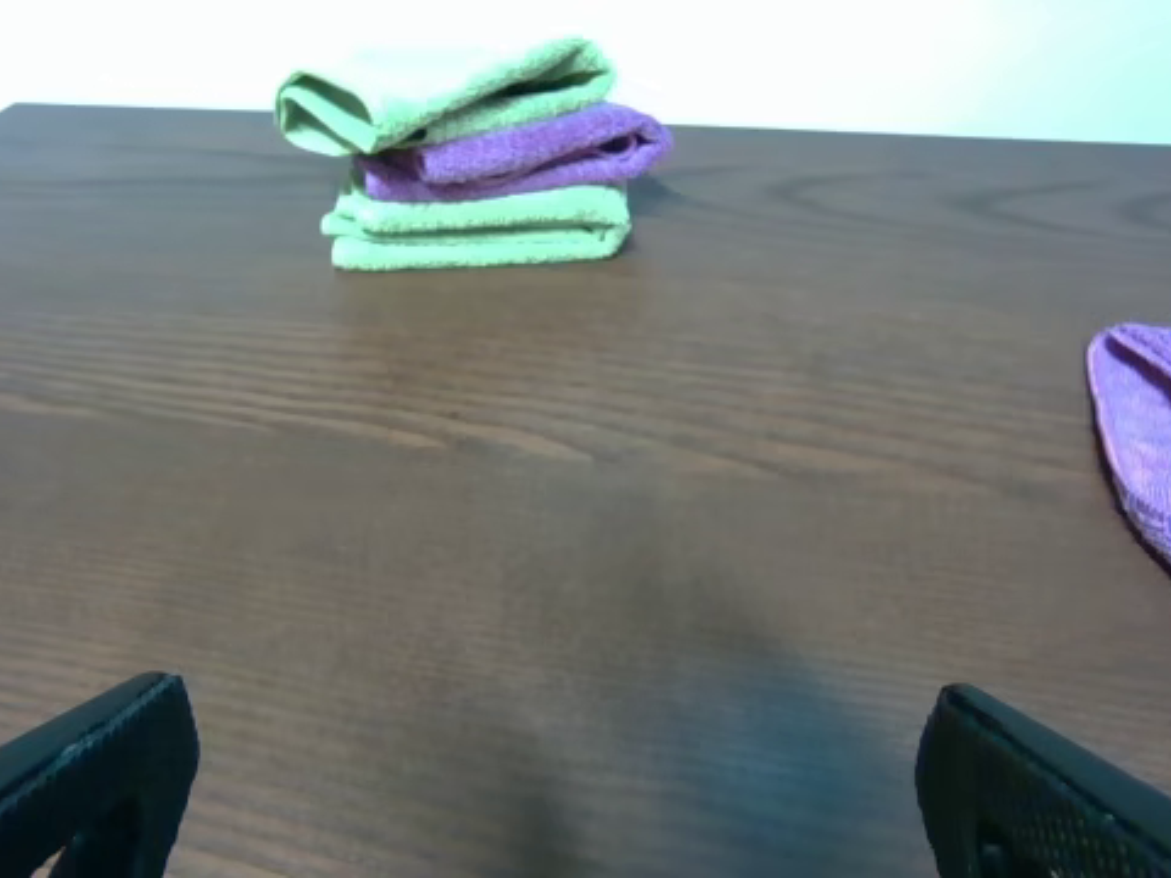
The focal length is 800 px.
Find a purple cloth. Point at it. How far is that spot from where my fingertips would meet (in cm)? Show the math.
Where the fingertips would meet: pixel (541, 720), depth ~ 9.5 cm
Purple cloth: pixel (596, 145), depth ~ 41.3 cm
Ahead = object depth - fingertip depth = 41.3 - 9.5 = 31.8 cm
Right of the fingertips ~ 2.5 cm
Down from the fingertips ~ -18.7 cm
Total distance = sqrt(ahead**2 + right**2 + down**2) = sqrt(31.8**2 + 2.5**2 + (-18.7)**2) = 37.0 cm
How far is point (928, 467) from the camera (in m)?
0.314
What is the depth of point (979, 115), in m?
0.573
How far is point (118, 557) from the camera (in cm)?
29.1
